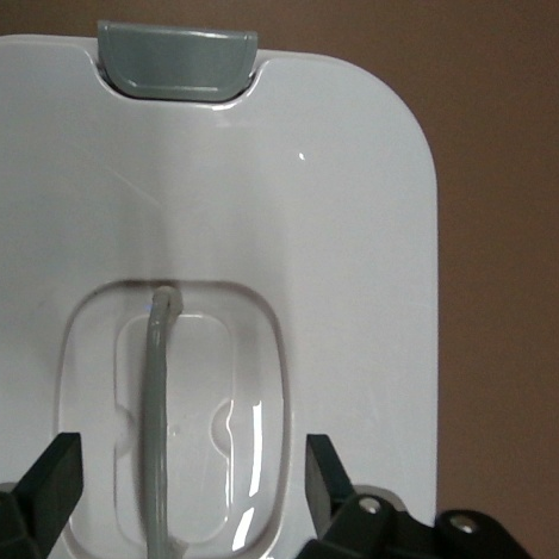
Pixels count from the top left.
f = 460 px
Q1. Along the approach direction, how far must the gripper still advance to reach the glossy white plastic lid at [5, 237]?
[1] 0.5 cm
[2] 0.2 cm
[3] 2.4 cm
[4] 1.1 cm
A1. [3] 2.4 cm

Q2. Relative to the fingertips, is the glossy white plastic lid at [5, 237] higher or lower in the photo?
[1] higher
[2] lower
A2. [1] higher

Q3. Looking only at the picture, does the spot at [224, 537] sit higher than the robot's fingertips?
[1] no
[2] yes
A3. [1] no

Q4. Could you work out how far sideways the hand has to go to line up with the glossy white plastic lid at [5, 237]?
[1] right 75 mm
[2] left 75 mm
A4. [2] left 75 mm

